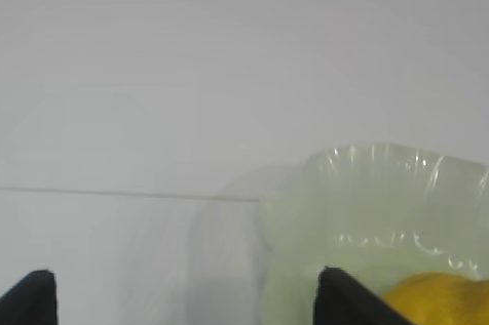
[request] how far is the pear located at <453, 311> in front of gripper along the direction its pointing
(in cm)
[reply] 9.8
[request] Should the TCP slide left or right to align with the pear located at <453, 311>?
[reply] right
